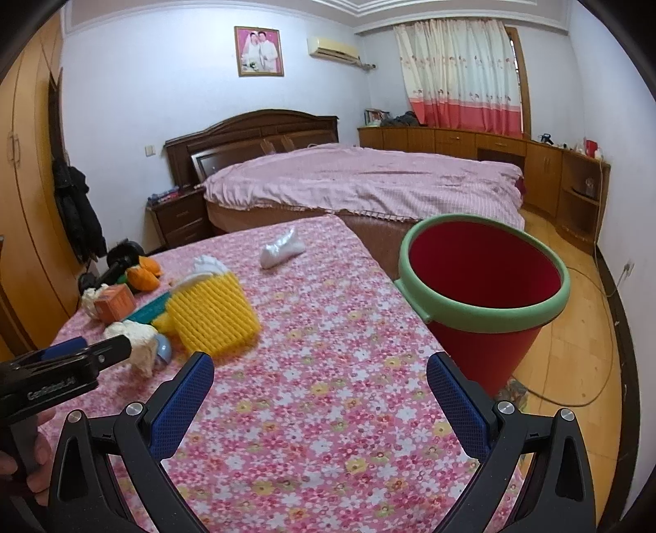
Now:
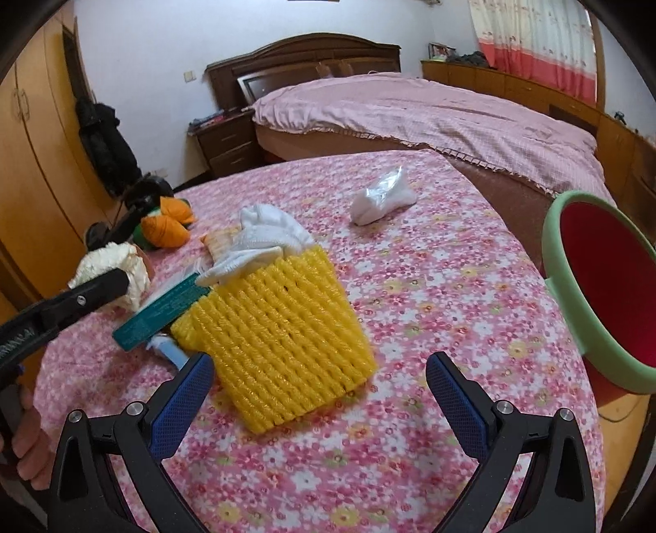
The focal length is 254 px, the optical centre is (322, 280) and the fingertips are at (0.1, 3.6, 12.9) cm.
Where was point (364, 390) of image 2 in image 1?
[256, 343]
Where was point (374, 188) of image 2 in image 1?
[272, 244]
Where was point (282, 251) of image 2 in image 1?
[212, 274]
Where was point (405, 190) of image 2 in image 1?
[296, 244]
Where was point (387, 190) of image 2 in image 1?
[281, 244]
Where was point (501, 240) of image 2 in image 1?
[356, 262]
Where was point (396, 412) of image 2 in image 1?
[273, 351]
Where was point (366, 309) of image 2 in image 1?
[261, 308]
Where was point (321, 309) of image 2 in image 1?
[230, 299]
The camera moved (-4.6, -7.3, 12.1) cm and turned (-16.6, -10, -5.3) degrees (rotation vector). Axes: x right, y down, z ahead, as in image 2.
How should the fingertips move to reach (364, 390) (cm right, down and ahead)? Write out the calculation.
In image 1: (256, 343)
Lens distortion: small
Without the rotation = (256, 343) rotated by (16.6, 10, 5.3) degrees = (301, 263)
Shift in y = 263 − 390 = -127 px
Pixels from centre = 263 − 280 = -17 px
Depth = (focal length × move down − pixels from centre × move ahead) ÷ shift = (254 × (-7.3) − (-17) × 12.1) ÷ (-127) = (-1854.2 − (-205.7)) ÷ (-127) = -1648.5 ÷ (-127) = 13.0 cm
Right of the camera ≈ 2.3 cm
Down from the camera ≈ 6.0 cm
From the fingertips = (right, down, depth) − fingertips = (2.3, 6.0, 13.0) − (0.1, 3.6, 12.9) = (2.2, 2.4, 0.1) cm
Would closing now pinch that exact spot? no
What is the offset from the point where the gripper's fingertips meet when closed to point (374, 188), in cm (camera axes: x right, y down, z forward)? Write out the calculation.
In image 1: (272, 244)
Lens distortion: too large to triangulate
Depth ≈ 20.7 cm
Right of the camera ≈ 4.5 cm
Down from the camera ≈ -7.9 cm
From the fingertips = (right, down, depth) − fingertips = (4.5, -7.9, 20.7) − (0.1, 3.6, 12.9) = (4.4, -11.5, 7.8) cm
Would closing now pinch that exact spot? no
